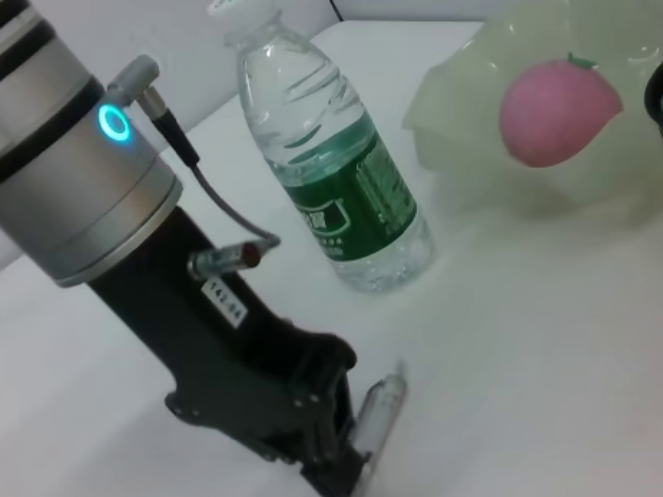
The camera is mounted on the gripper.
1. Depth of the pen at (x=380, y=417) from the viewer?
I'd estimate 41cm.
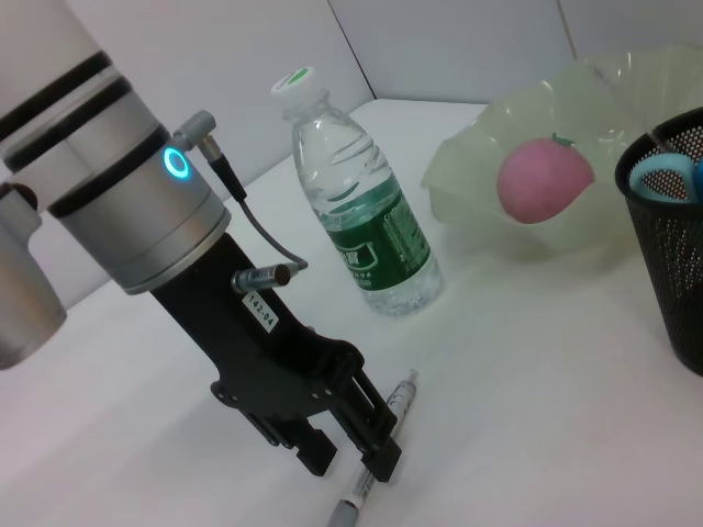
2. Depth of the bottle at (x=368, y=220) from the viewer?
I'd estimate 43cm.
